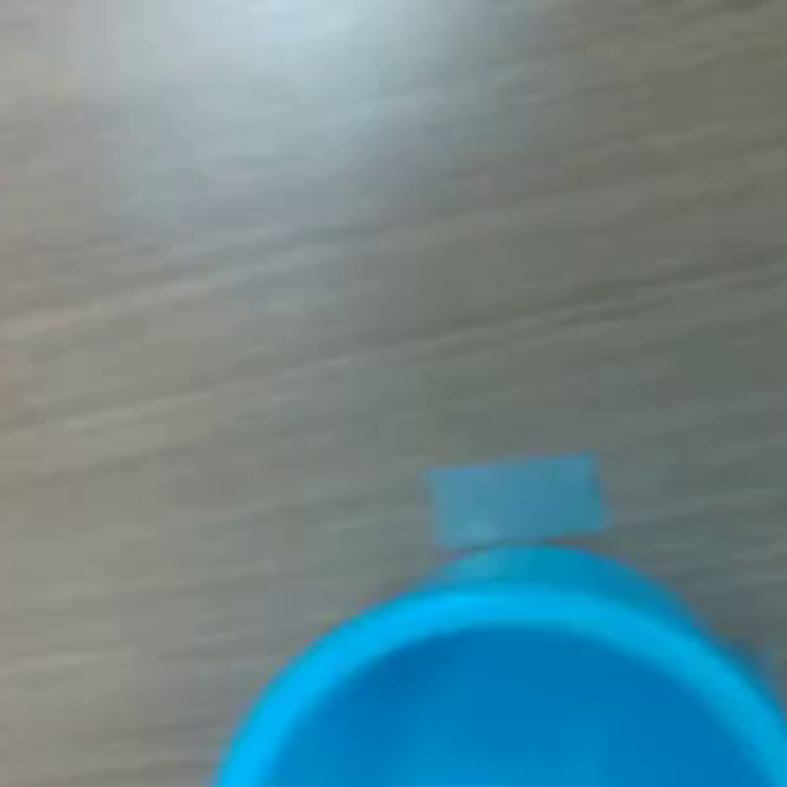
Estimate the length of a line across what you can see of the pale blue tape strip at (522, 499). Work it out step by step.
Physical span ≈ 3.3 cm
Edge pixels: (435, 510), (600, 491)
Span in the image = √((600 − 435)² + (510 − 491)²) = 166 px
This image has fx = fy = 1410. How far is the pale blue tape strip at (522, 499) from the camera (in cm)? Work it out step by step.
Distance from the camera = focal length × physical span ÷ span in the image = 1410 × 3.3 ÷ 166 = 28.0 cm
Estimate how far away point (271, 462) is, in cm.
28.1
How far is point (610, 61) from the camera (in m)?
0.26
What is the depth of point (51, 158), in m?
0.27
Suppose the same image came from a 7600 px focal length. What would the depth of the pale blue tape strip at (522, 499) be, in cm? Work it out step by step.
Distance from the camera = focal length × physical span ÷ span in the image = 7600 × 3.3 ÷ 166 = 151.1 cm
